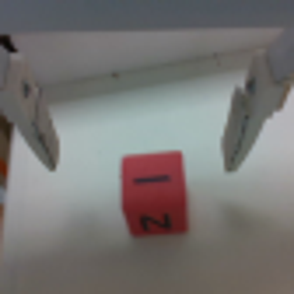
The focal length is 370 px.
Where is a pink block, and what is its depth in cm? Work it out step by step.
Position in the image: (152, 194)
Endpoints: (151, 156), (156, 233)
Size in pixels = √((156 - 151)² + (233 - 156)²) = 77 px
Real size ≈ 4.3 cm
Depth = focal length · real size / size in pixels = 370 · 4.3 / 77 = 20.7 cm
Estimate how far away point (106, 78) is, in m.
0.29
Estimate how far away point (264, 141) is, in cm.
24.2
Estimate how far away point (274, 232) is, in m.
0.21
